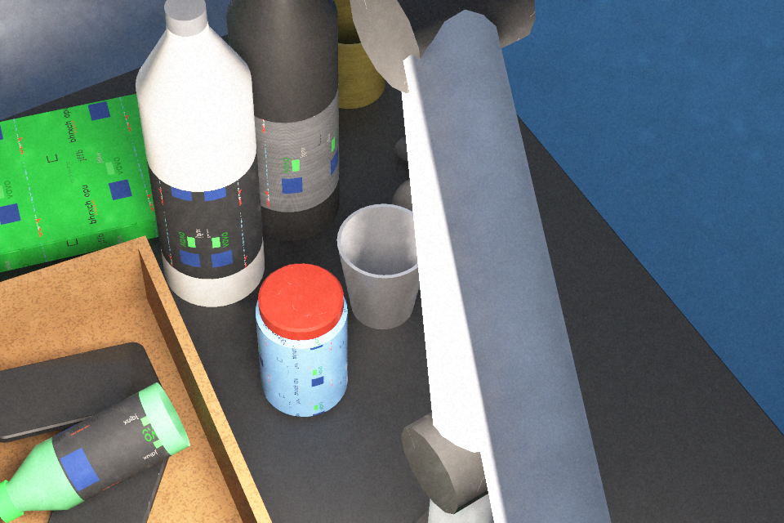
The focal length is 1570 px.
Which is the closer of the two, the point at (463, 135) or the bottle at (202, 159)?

the point at (463, 135)

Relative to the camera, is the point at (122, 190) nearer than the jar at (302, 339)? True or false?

false

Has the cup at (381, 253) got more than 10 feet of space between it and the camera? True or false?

false

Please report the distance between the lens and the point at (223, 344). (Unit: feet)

4.4 feet

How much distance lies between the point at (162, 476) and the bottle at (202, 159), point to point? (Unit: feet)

0.8 feet

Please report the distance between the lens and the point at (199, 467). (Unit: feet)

4.1 feet

